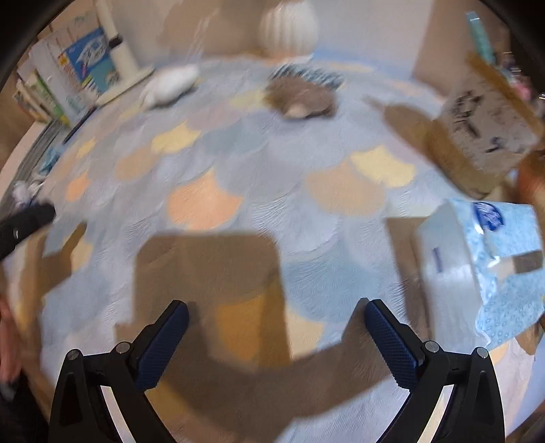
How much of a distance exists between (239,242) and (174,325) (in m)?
0.062

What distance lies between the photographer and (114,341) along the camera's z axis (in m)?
0.103

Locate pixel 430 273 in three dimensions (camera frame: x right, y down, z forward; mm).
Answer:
(92, 19, 99)

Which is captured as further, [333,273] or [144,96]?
[144,96]

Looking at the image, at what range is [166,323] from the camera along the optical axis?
0.083 meters

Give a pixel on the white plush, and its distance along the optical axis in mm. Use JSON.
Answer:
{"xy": [170, 85], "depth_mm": 171}

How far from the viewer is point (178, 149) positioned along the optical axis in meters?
0.163

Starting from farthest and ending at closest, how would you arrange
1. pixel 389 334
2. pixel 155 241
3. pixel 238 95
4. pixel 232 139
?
1. pixel 238 95
2. pixel 232 139
3. pixel 155 241
4. pixel 389 334

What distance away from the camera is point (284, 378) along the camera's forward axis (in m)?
0.096

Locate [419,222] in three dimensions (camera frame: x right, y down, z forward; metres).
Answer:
(0.104, -0.014, 0.125)

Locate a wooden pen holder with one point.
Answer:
(484, 130)

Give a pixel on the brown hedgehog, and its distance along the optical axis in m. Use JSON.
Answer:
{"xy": [301, 99], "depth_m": 0.145}

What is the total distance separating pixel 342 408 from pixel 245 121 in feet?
0.757

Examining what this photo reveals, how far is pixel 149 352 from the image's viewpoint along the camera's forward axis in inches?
2.50

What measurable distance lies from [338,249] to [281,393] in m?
0.090

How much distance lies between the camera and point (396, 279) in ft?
0.367

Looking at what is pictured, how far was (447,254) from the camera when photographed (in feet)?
0.270

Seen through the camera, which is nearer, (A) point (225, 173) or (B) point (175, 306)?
(B) point (175, 306)

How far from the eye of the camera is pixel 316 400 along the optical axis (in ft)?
0.294

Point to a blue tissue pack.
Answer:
[484, 269]
